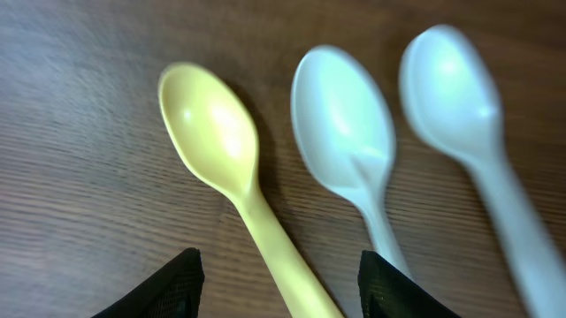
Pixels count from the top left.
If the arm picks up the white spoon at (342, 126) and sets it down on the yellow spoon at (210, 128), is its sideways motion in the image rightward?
No
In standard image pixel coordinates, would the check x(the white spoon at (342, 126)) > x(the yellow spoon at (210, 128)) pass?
Yes
